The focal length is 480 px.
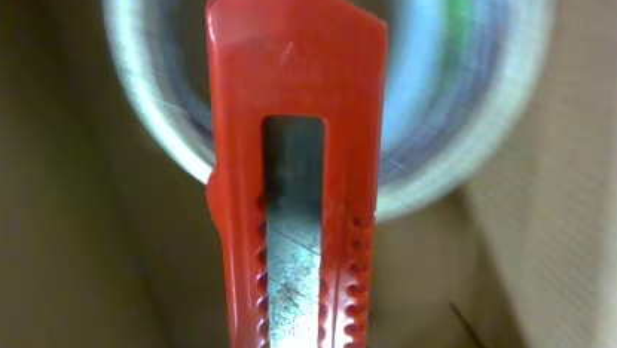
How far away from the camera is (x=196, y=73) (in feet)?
0.582

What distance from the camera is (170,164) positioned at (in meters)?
0.190

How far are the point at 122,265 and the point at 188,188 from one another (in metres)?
0.044

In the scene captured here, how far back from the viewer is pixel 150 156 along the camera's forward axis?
18.8cm

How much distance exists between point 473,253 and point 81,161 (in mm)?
171

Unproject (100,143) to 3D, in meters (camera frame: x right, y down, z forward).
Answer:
(-0.079, -0.011, 0.183)

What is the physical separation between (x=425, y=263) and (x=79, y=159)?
6.00 inches

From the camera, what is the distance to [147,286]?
208 mm

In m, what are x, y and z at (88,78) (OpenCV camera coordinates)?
(-0.080, -0.035, 0.175)

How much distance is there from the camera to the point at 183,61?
175 millimetres

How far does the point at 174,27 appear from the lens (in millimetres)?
171

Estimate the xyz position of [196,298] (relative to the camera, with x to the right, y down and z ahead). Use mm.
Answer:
(-49, 55, 210)

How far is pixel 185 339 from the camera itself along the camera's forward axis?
0.217 metres

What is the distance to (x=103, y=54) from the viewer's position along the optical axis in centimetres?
17.3

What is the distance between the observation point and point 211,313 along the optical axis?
21.3 centimetres

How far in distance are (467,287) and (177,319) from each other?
135mm
